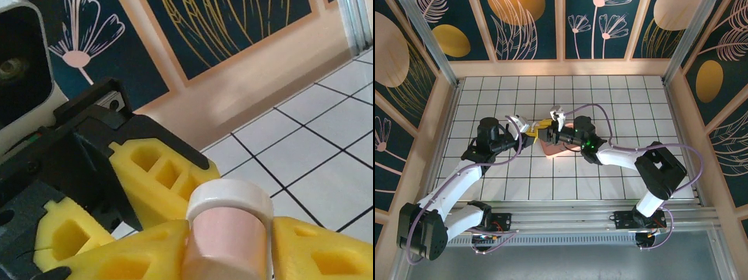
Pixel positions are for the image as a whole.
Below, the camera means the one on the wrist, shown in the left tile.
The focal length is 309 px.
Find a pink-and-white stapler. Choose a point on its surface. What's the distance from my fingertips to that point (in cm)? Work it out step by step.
Where the fingertips would meet: pixel (229, 234), depth ≈ 9.3 cm
Pink-and-white stapler: pixel (227, 230), depth ≈ 7.9 cm
Ahead = object depth − fingertip depth = 7.9 − 9.3 = -1.4 cm
Right of the fingertips ≈ -0.1 cm
Down from the fingertips ≈ -0.6 cm
Straight-line distance = √(ahead² + right² + down²) = √((-1.4)² + (-0.1)² + (-0.6)²) = 1.5 cm
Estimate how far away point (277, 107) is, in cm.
61.0
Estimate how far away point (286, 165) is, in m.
0.46
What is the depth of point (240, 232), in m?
0.08
